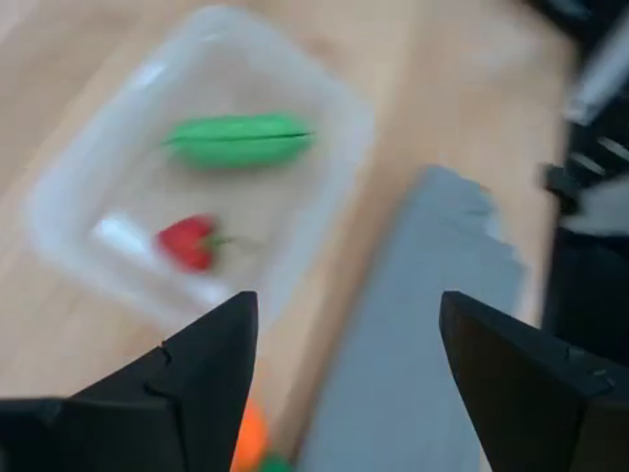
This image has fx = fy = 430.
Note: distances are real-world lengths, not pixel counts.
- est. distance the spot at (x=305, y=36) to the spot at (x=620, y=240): 67.7 cm
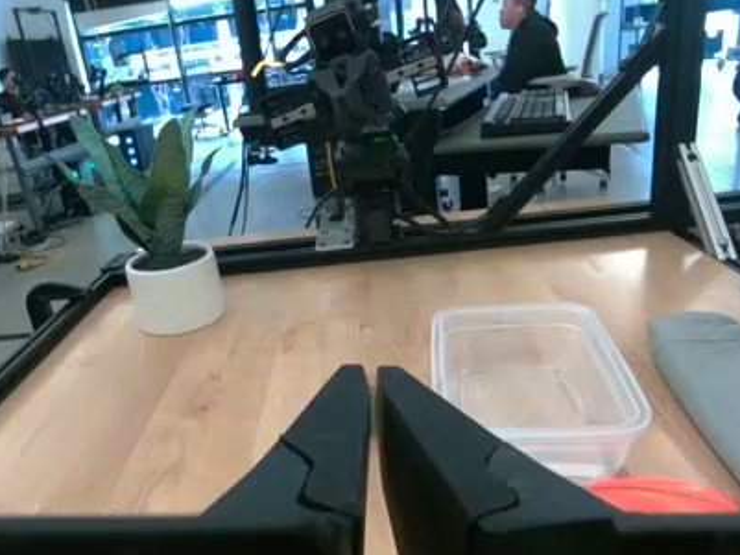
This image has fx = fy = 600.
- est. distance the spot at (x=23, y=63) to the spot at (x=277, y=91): 421.6 cm
